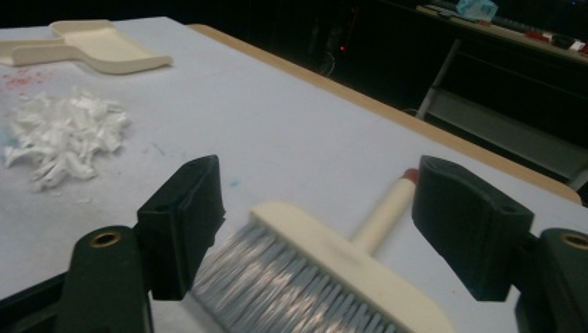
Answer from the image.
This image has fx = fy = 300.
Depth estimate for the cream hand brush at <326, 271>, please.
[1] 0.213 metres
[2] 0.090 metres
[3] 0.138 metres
[1] 0.213 metres

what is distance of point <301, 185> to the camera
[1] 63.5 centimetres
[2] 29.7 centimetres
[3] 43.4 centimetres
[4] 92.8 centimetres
[2] 29.7 centimetres

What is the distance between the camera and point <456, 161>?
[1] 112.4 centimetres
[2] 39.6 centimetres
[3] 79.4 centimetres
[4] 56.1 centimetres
[2] 39.6 centimetres

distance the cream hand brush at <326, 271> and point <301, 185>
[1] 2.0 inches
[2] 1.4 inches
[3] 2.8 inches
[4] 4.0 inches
[4] 4.0 inches

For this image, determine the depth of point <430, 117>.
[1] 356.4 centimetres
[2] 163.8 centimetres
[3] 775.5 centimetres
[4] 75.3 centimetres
[2] 163.8 centimetres

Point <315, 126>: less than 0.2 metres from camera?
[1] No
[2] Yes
[1] No

